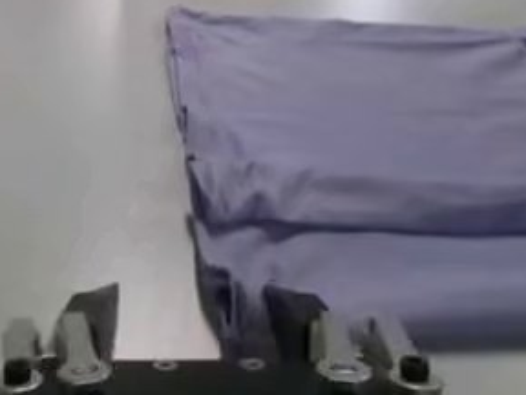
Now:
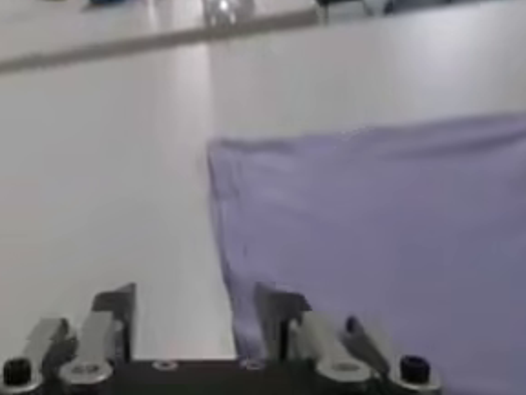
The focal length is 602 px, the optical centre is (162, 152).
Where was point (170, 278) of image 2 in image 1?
[22, 230]
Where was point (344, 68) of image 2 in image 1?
[278, 8]
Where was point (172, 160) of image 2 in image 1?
[55, 81]
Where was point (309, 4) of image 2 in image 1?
out of view
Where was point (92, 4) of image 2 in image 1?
out of view
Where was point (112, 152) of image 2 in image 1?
out of view
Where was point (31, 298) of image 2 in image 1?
out of view
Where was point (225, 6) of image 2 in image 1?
out of view
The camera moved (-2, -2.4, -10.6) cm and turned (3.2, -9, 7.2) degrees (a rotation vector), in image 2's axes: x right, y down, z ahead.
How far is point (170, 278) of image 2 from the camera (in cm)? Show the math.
Same point in image 1: (22, 230)
Lens distortion: small
Corrected for the turn = (22, 230) rotated by (-3.2, 9, -7.2) degrees = (131, 273)
Parallax in x = 131 - 170 = -39 px
Pixels from centre = 131 - 162 = -31 px
Depth = (focal length * move right - pixels from centre * move ahead) / parallax = (602 * (-2) - (-31) * (-10.6)) / (-39) = (-1204 - 328.6) / (-39) = -1532.6 / (-39) = 39.3 cm
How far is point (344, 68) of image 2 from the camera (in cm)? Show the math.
Same point in image 1: (278, 8)
Lens distortion: small
Corrected for the turn = (278, 8) rotated by (-3.2, 9, -7.2) degrees = (360, 18)
Parallax in y = 18 - 68 = -50 px
Pixels from centre = 18 - 152 = -134 px
Depth = (focal length * move down - pixels from centre * move ahead) / parallax = (602 * (-2.4) - (-134) * (-10.6)) / (-50) = (-1444.8 - 1420.4) / (-50) = -2865.2 / (-50) = 57.3 cm
